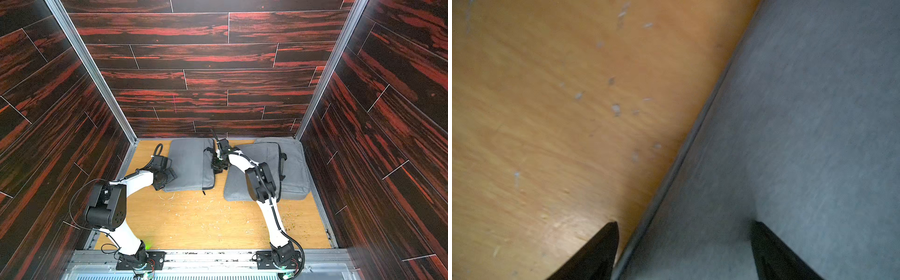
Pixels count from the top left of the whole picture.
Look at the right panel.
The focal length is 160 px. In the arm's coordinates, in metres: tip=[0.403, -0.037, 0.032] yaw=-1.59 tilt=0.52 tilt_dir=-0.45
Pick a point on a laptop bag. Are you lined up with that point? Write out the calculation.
Laptop bag: pixel (804, 145)
Where the gripper would land: (670, 212)
Gap right in the image ≈ 0.072 m
Gap up in the image ≈ 0.046 m
Image right, in the arm's axes = (cos(yaw), sin(yaw)) = (cos(-1.59), sin(-1.59)) = (-0.019, -1.000)
Image up, in the arm's axes = (-sin(yaw), cos(yaw)) = (1.000, -0.019)
Move = gap right * image right + gap up * image up = 0.072 * (-0.019, -1.000) + 0.046 * (1.000, -0.019) = (0.045, -0.073) m
Goal = tip + move = (0.403, -0.037) + (0.045, -0.073) = (0.448, -0.110) m
Length of the move = sqrt(0.045^2 + (-0.073)^2) = 0.086 m
Lined up (within 0.02 m)? 0.086 >= 0.02, so no
